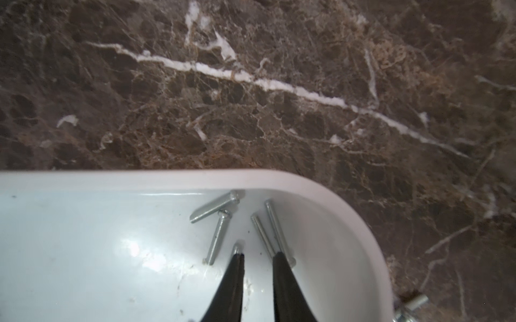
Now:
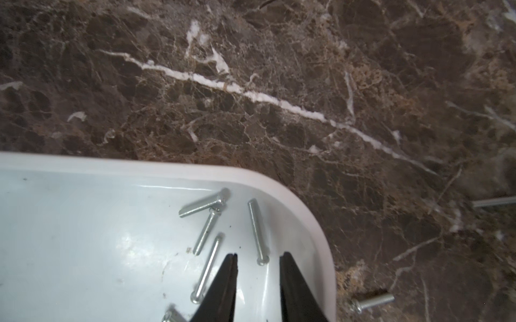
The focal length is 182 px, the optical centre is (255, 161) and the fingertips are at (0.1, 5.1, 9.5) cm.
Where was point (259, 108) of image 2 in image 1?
[272, 98]
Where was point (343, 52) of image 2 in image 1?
[362, 27]
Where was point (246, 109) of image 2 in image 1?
[258, 100]
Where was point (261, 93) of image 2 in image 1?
[273, 80]
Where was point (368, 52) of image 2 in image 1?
[390, 26]
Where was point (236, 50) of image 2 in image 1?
[242, 33]
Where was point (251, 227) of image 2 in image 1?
[272, 230]
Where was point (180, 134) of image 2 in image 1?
[186, 132]
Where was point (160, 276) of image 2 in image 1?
[175, 292]
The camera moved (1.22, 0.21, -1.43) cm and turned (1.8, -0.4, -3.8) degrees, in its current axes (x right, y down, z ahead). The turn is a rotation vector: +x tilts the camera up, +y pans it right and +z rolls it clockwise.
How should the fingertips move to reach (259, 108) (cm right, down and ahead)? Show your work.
Match in image 1: (272, 98)
Lens distortion: small
Without the rotation = (272, 98) rotated by (-1.8, 0.4, 3.8) degrees = (277, 106)
Parallax in x = 277 − 259 = 18 px
Pixels from centre = 277 − 255 = 22 px
Depth = (focal length × move right − pixels from centre × move ahead) ÷ parallax = (182 × 1.22 − 22 × (-1.43)) ÷ 18 = (222.04 − (-31.46)) ÷ 18 = 253.5 ÷ 18 = 14.1 cm
Right of the camera ≈ 0.3 cm
Down from the camera ≈ -3.8 cm
Offset = (right, down, depth) − fingertips = (0.3, -3.8, 14.1) − (0.1, 5.1, 9.5) = (0.2, -8.9, 4.6) cm
Between the fingers? no
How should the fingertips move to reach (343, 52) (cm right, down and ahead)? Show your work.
Match in image 1: (362, 27)
Lens distortion: small
Without the rotation = (362, 27) rotated by (-1.8, 0.4, 3.8) degrees = (370, 42)
Parallax in x = 370 − 343 = 27 px
Pixels from centre = 370 − 255 = 115 px
Depth = (focal length × move right − pixels from centre × move ahead) ÷ parallax = (182 × 1.22 − 115 × (-1.43)) ÷ 27 = (222.04 − (-164.45)) ÷ 27 = 386.49 ÷ 27 = 14.3 cm
Right of the camera ≈ 6.9 cm
Down from the camera ≈ -8.1 cm
Offset = (right, down, depth) − fingertips = (6.9, -8.1, 14.3) − (0.1, 5.1, 9.5) = (6.8, -13.2, 4.8) cm
Between the fingers? no
